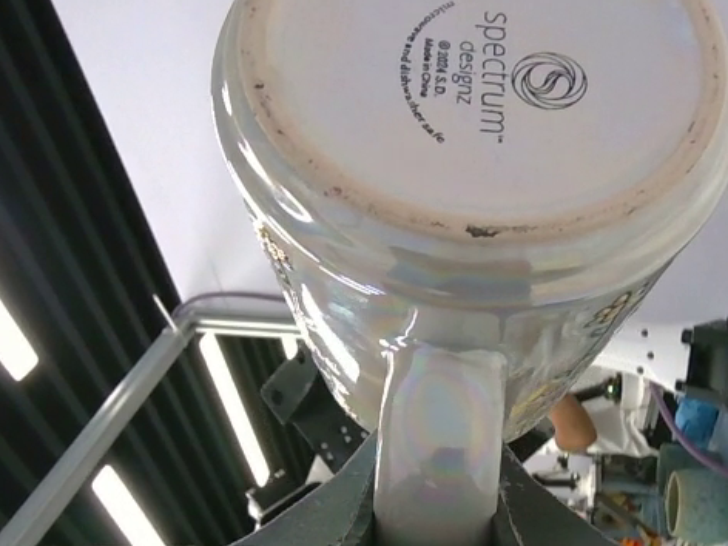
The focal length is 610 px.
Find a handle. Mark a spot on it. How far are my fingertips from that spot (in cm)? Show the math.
Where the fingertips would meet: pixel (438, 433), depth ≈ 14.9 cm
Handle: pixel (441, 421), depth ≈ 9.8 cm
Ahead = object depth − fingertip depth = 9.8 − 14.9 = -5.1 cm
Right of the fingertips ≈ 0.2 cm
Down from the fingertips ≈ -0.9 cm
Total distance = √(ahead² + right² + down²) = √((-5.1)² + 0.2² + (-0.9)²) = 5.2 cm
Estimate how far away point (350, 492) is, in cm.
10.3
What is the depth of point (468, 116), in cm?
9.3
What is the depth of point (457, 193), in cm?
8.9
